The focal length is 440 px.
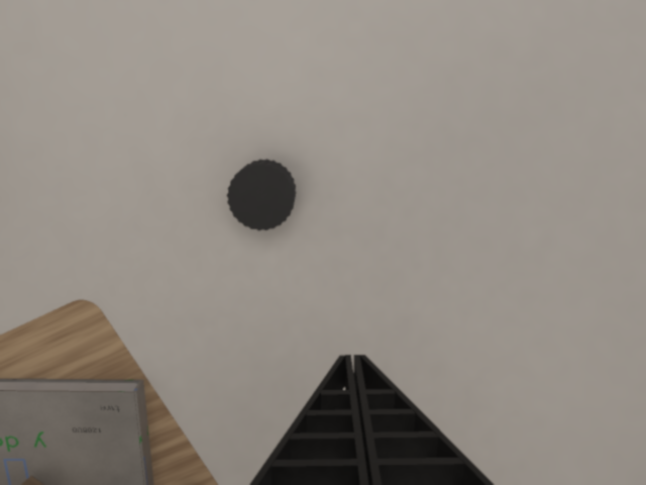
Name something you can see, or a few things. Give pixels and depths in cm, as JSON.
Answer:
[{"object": "cap", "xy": [261, 194], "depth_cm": 22.8}]

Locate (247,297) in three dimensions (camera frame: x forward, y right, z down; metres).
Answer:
(0.272, -0.046, 0.034)

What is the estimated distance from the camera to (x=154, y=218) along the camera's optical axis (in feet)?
0.84

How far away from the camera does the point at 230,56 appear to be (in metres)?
0.23

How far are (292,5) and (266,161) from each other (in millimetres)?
79

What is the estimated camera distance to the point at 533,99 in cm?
24.2

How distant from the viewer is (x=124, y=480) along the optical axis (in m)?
0.29

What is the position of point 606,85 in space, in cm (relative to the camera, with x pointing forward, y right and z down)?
(24.1, 15.5, -8.6)

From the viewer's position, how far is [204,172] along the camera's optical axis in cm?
24.9

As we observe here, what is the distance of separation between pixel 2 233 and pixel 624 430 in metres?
0.42

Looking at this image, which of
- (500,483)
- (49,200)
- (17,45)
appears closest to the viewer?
(17,45)

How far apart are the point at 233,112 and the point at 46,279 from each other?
15.1 centimetres

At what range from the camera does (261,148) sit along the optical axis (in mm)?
246

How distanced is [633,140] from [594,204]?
40 millimetres

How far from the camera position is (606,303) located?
0.916ft

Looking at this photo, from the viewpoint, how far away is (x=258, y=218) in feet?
0.76

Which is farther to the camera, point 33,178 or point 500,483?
point 500,483

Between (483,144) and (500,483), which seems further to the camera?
(500,483)
